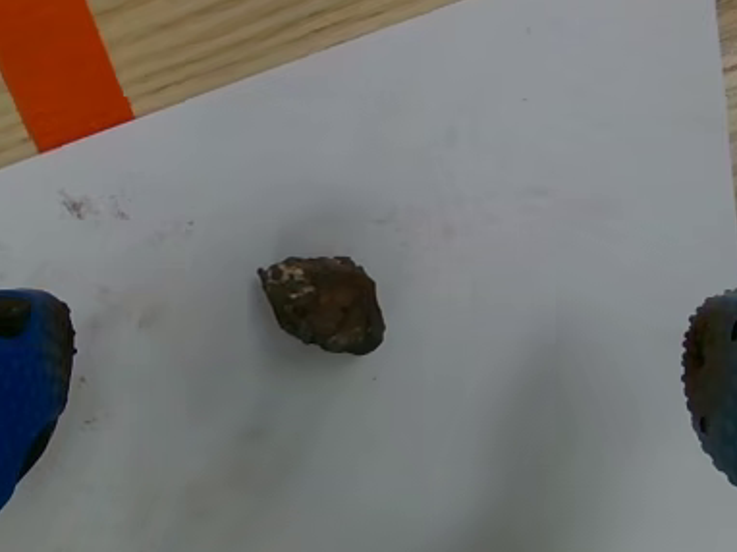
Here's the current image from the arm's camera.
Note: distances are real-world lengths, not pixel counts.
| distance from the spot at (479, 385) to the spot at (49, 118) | 110 mm |
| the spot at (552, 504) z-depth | 194 mm |
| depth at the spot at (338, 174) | 158 mm |
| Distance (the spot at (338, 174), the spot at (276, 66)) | 25 mm |
